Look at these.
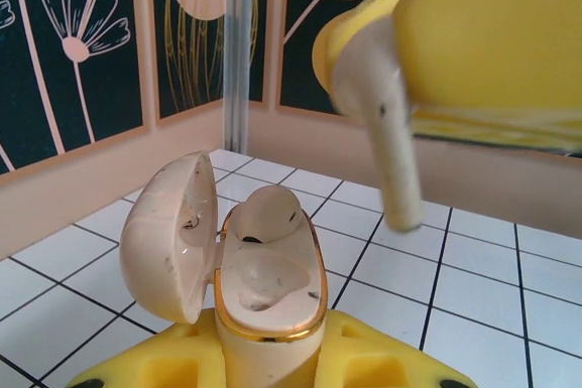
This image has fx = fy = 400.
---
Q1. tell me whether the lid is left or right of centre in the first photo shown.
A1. Left.

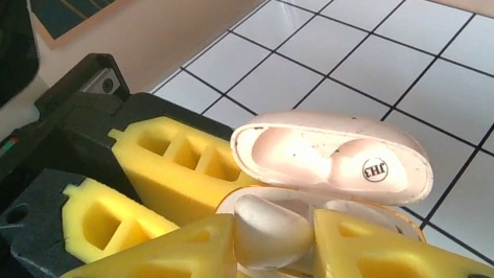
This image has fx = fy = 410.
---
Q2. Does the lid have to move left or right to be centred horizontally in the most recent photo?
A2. Left.

